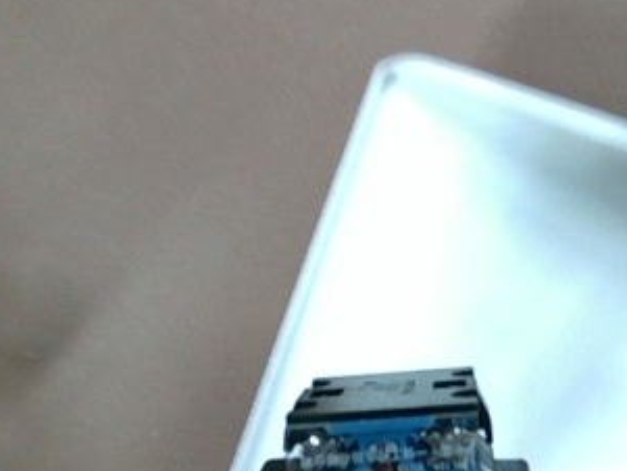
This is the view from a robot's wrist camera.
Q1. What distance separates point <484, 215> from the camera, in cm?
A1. approximately 30 cm

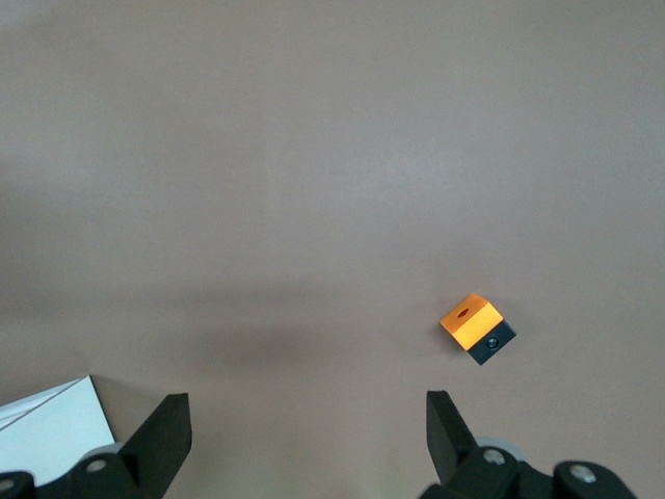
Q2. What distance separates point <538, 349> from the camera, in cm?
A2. approximately 66 cm

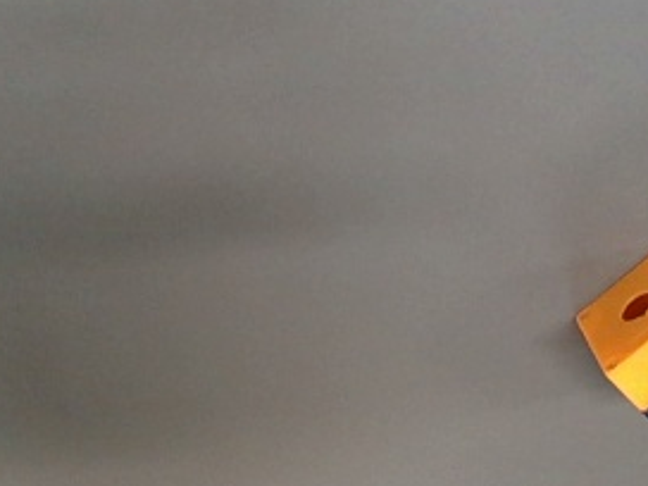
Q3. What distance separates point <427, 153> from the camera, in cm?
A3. approximately 53 cm

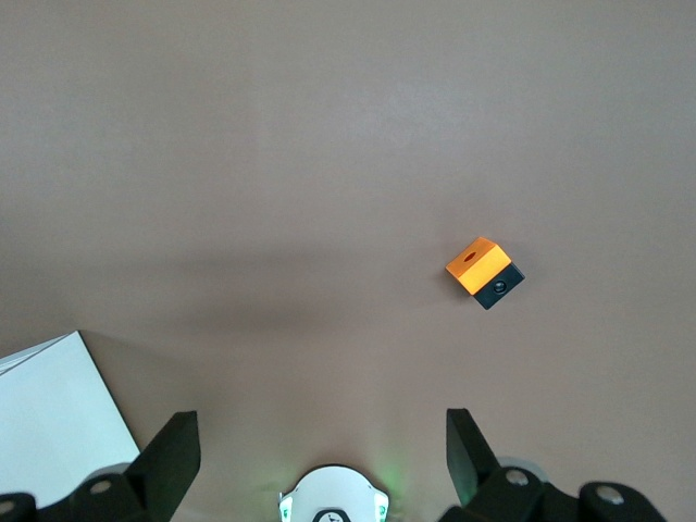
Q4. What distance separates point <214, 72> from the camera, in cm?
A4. approximately 59 cm

